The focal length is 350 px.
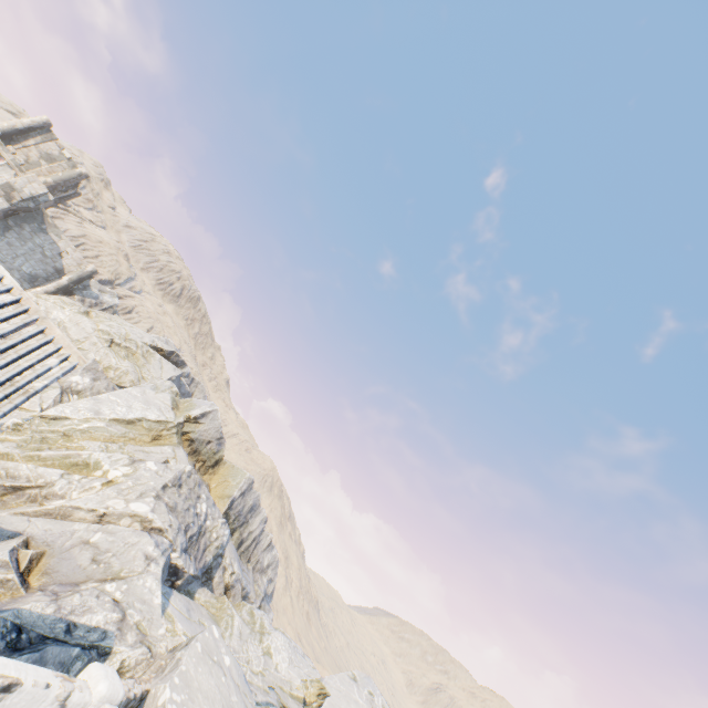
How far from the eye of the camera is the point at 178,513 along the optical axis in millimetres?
17297

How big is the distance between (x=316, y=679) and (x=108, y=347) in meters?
28.9

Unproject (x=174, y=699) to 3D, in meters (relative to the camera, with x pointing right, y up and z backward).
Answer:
(-4.18, -8.03, -8.23)

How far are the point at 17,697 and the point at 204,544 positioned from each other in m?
16.0

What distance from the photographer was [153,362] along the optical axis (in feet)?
113

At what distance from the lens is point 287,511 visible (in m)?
79.7

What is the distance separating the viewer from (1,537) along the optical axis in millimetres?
11844

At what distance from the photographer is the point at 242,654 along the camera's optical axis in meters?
14.7

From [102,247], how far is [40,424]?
200ft

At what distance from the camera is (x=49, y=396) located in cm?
2266

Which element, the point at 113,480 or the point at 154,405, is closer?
the point at 113,480

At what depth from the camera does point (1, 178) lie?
27.7 metres

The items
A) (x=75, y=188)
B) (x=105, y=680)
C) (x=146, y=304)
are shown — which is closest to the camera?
(x=105, y=680)

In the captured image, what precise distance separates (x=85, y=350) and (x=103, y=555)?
72.7 feet

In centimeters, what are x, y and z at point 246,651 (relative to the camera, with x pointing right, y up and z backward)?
(-460, -1266, -1509)

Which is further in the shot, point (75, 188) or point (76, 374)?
point (75, 188)

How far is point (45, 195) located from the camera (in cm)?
2947

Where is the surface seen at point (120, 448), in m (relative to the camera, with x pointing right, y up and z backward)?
(-14.54, -5.88, -22.00)

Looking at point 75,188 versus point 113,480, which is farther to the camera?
point 75,188

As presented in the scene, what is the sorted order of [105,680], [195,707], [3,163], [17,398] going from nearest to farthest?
[17,398] < [105,680] < [195,707] < [3,163]

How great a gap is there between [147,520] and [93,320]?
25.1 metres

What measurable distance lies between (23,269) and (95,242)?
43322 millimetres

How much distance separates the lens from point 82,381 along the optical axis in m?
25.2
